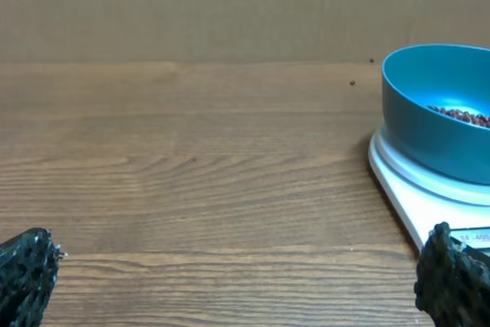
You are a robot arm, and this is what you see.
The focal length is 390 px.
Determine the axial distance between the fingertips and the sky-blue bowl at <477, 79>. Roughly is fine.
30 centimeters
Is the sky-blue bowl at <477, 79> leftward or rightward of the gripper?
right
